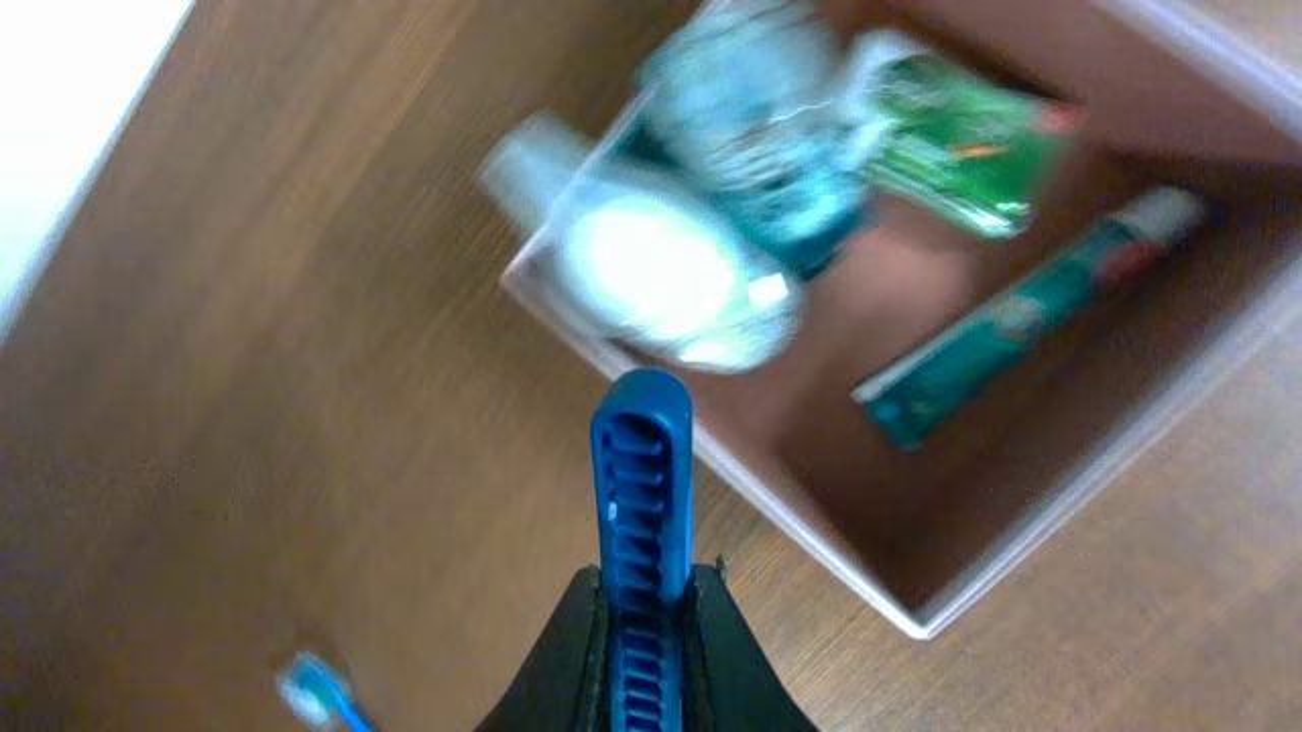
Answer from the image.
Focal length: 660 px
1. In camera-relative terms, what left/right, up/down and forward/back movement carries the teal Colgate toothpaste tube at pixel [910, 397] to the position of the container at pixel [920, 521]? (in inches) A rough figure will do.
0 inches right, 2 inches down and 0 inches forward.
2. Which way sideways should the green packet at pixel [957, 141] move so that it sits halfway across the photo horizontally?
Left.
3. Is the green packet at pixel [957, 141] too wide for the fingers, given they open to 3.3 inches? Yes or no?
No.
